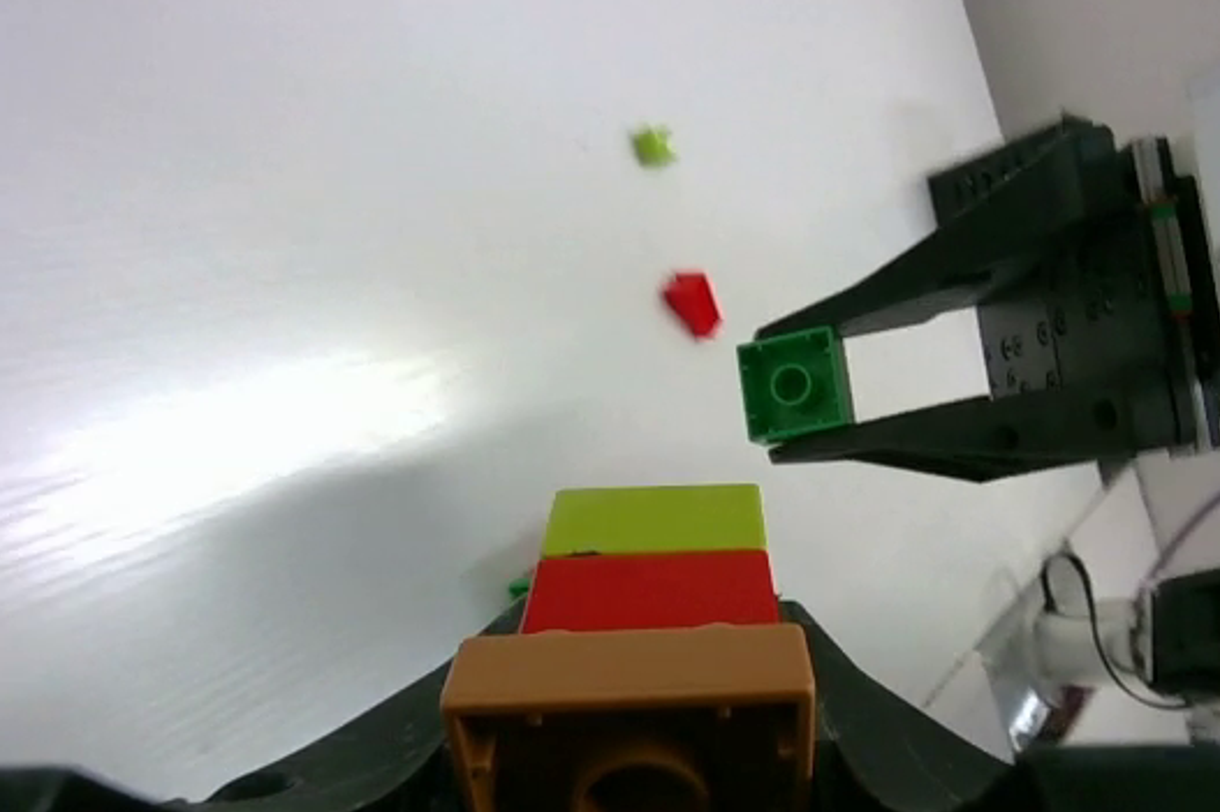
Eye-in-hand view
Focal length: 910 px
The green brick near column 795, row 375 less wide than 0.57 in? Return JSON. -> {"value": false}
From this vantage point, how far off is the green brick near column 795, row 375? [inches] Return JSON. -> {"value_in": 11.2}
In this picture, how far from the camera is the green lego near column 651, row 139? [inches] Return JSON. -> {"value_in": 18.5}
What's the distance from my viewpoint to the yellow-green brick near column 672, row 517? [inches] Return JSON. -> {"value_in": 5.2}
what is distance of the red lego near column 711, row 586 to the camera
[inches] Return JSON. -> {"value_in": 4.5}
